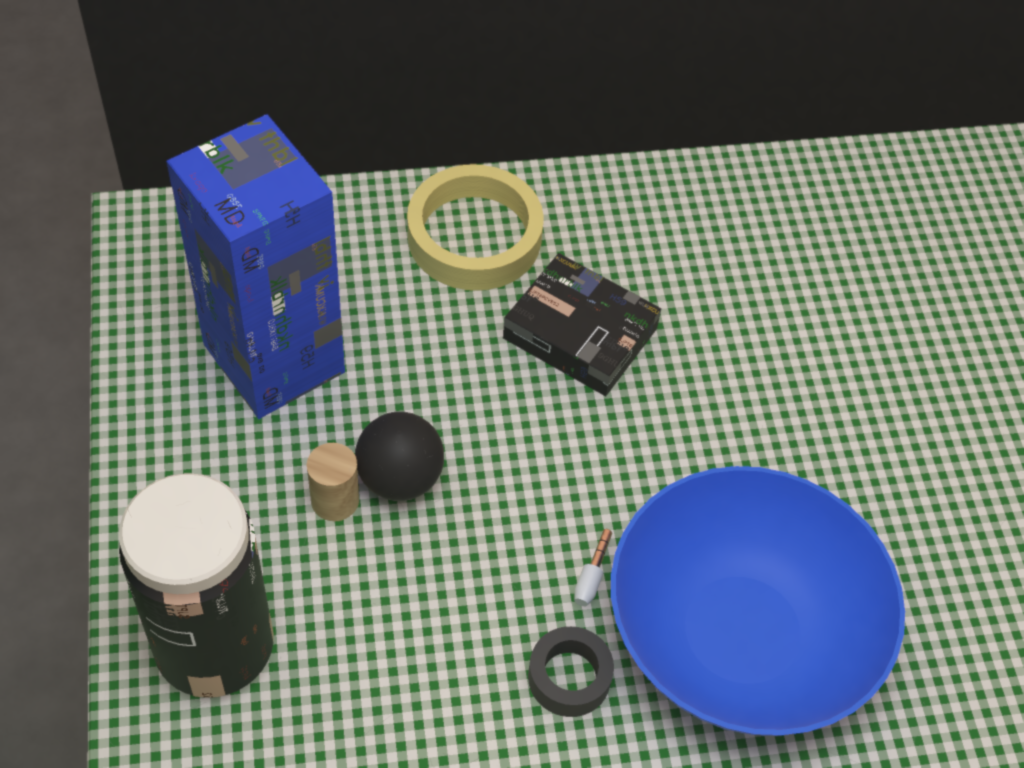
the plug near (592, 572) distance to camera:
94.7 cm
pixel (410, 489) distance to camera:
95.0 cm
the bowl near (757, 601) distance to camera:
95.2 cm
pixel (623, 349) distance to camera:
102.6 cm
pixel (315, 154) distance to camera:
139.4 cm
pixel (916, 74) distance to camera:
142.2 cm
distance from camera to pixel (174, 235):
109.4 cm
pixel (265, 640) depth from viewpoint:
89.0 cm
